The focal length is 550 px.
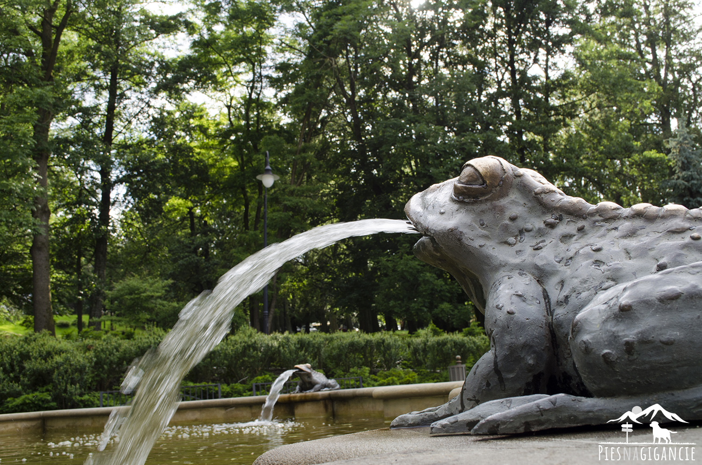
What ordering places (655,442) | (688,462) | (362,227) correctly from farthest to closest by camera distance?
(362,227), (655,442), (688,462)

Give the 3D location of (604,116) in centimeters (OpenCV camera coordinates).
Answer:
(1171, -536, 2519)

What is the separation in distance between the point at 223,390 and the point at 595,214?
11777 mm

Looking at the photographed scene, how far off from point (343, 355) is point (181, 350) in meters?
12.2

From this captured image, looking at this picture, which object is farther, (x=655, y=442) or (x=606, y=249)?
(x=606, y=249)

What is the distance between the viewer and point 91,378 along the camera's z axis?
494 inches

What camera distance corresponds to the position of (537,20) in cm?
2511

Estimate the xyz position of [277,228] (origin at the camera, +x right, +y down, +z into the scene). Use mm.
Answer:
(-3226, -154, 23906)

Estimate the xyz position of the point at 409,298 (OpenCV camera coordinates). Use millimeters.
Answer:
(2363, 2686, 22156)

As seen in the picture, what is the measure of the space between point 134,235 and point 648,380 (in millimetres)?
30862

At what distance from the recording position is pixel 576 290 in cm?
238

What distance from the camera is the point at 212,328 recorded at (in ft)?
12.0

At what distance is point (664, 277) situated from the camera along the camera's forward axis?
6.70 ft

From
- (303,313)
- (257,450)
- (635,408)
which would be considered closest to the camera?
(635,408)

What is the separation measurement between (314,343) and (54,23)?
780 inches

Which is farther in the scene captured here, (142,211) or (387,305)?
(142,211)

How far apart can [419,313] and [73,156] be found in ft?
50.9

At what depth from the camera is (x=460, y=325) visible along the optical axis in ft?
72.1

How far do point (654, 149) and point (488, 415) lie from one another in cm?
2884

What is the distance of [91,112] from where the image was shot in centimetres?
2509

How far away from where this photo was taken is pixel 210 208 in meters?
31.8

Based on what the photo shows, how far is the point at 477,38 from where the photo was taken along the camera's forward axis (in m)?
25.6

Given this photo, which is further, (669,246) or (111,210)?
(111,210)
